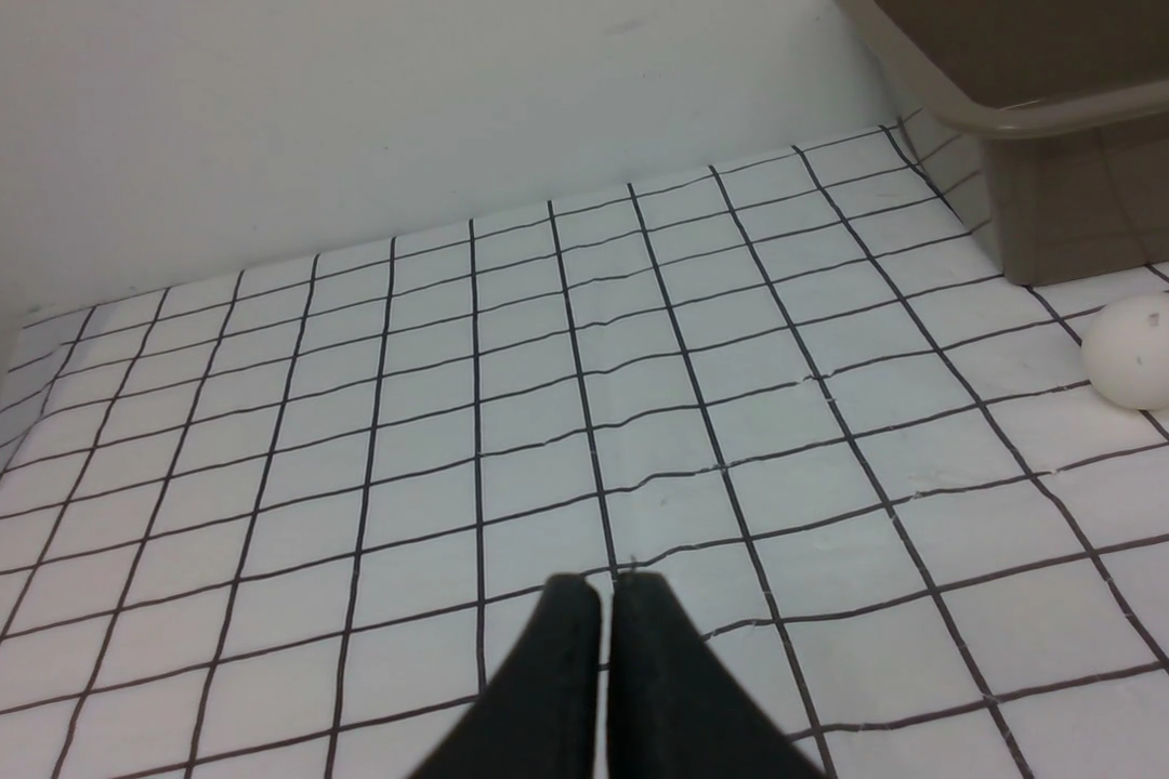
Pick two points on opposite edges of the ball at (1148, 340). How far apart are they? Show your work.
Actual size ≈ 4.0 cm
Opposite edges: (1148, 294), (1148, 409)
Size in the image = 409 - 294 = 115 px
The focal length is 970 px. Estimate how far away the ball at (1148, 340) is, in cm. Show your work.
Depth = focal length · actual size / size in the image = 970 · 4.0 / 115 = 33.7 cm
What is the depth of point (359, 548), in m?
0.38
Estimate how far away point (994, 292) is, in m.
0.42
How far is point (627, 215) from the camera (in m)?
0.55
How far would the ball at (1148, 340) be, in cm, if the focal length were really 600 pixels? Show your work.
Depth = focal length · actual size / size in the image = 600 · 4.0 / 115 = 20.9 cm
